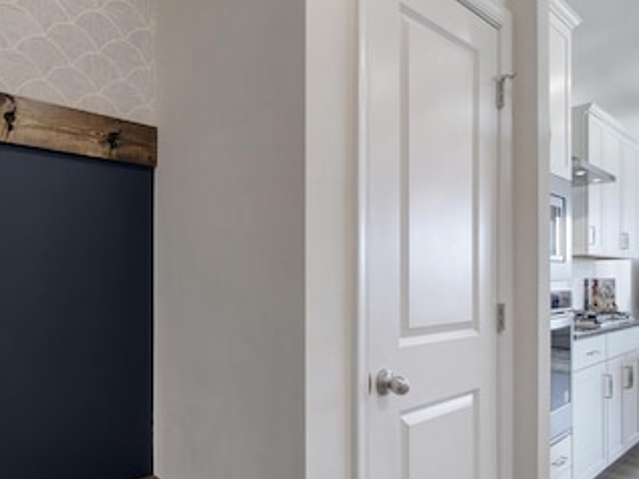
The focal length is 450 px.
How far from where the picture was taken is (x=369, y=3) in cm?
127

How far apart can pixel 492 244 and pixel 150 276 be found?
3.91 feet

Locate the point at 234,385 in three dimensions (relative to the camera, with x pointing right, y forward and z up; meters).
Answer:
(-0.24, 1.17, -0.40)

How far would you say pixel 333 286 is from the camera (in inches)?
43.2

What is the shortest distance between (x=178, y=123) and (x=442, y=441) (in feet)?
4.25

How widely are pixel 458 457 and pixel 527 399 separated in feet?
1.23

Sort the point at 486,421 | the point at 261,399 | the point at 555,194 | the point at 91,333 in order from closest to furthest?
the point at 261,399 < the point at 91,333 < the point at 486,421 < the point at 555,194

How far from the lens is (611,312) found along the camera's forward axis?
455 cm

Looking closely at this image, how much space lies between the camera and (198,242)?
4.36ft

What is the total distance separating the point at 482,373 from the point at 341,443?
0.71 metres

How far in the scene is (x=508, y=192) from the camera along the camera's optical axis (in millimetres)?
1773

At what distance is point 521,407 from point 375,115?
1161 millimetres

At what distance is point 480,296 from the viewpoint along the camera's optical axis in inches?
64.4

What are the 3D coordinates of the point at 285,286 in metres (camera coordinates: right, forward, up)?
(-0.10, 1.06, -0.12)

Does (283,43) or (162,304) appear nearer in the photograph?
(283,43)

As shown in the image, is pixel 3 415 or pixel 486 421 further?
pixel 486 421

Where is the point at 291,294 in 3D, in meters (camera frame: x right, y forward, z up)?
(-0.08, 1.05, -0.13)

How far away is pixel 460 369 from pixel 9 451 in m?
1.41

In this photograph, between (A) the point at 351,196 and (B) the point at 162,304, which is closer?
(A) the point at 351,196

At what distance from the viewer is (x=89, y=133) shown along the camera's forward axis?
1.37 meters

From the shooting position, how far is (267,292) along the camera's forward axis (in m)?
1.10

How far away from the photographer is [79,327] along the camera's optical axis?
1.31 metres

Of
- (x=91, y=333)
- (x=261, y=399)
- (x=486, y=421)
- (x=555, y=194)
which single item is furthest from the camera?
(x=555, y=194)
